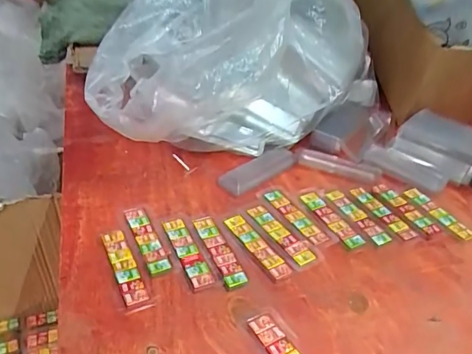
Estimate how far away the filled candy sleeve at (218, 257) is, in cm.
54.7
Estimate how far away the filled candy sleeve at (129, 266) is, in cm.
51.4
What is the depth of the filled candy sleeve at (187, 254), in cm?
54.3
